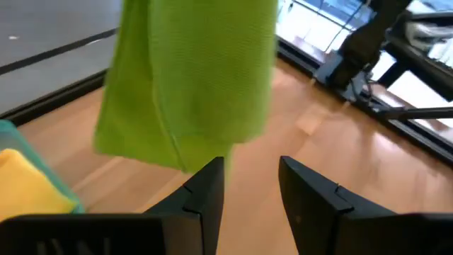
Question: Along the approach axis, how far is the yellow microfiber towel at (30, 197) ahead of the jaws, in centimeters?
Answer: Roughly 12.2 cm ahead of the tips.

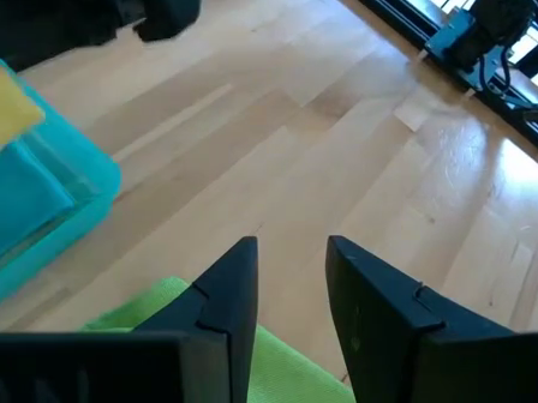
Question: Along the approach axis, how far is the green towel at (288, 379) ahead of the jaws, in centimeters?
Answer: Roughly 17.8 cm ahead of the tips.

